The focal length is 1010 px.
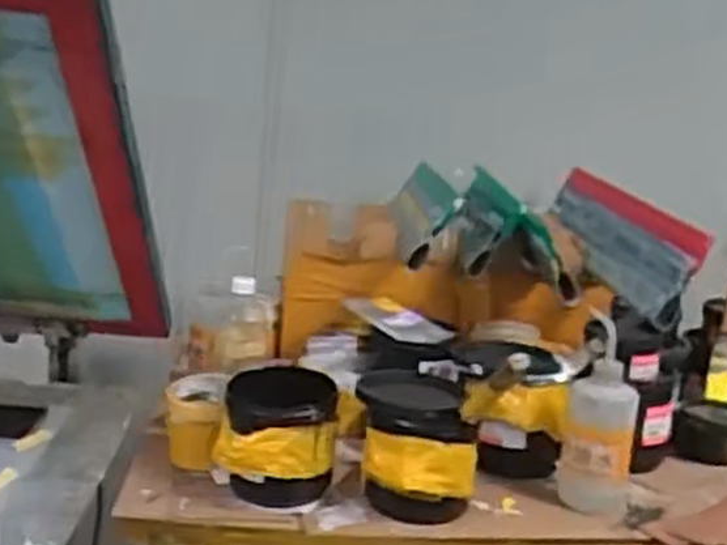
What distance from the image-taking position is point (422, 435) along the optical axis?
109.8cm

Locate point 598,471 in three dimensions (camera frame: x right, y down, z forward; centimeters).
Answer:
(26.9, 22.8, 117.5)

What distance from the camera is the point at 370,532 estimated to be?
3.575ft

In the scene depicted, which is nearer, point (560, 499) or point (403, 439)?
point (403, 439)

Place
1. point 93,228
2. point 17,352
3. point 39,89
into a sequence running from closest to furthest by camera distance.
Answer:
point 39,89
point 93,228
point 17,352

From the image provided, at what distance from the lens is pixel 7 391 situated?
1313mm

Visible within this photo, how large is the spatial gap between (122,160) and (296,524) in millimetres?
446

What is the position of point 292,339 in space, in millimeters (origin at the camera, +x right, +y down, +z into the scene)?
(-111, 103, 1565)

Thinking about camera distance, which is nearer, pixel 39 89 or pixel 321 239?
pixel 39 89

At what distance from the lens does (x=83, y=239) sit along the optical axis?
119.8cm

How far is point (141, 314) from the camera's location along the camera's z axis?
4.601 feet

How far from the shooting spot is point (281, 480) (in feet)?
3.593

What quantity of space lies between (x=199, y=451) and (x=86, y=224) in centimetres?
29.9

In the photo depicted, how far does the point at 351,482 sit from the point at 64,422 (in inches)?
14.56

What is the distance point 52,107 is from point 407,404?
1.586 feet

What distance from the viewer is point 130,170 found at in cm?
114.0

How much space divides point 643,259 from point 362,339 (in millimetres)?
403

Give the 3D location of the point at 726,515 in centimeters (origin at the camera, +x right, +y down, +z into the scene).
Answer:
(42.3, 28.4, 120.5)

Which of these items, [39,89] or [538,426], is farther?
[538,426]

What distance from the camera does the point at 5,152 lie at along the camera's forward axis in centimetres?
100.5

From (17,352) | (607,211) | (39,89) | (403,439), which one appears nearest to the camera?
(39,89)

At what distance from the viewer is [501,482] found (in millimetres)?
1241

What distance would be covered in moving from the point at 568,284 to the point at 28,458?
30.83 inches
